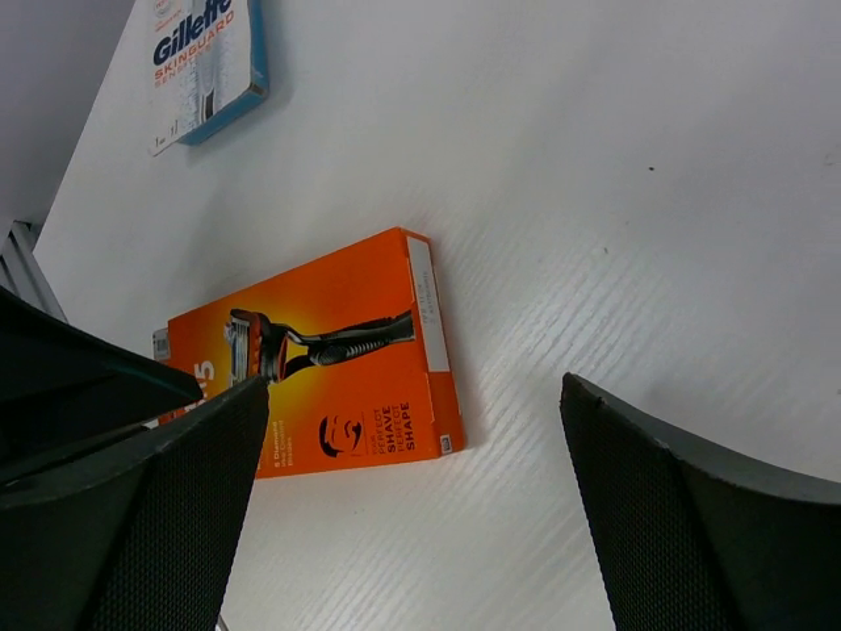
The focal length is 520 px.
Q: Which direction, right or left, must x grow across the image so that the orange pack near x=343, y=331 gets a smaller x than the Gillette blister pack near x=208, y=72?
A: left
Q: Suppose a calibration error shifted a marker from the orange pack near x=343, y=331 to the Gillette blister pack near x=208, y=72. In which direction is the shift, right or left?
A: left
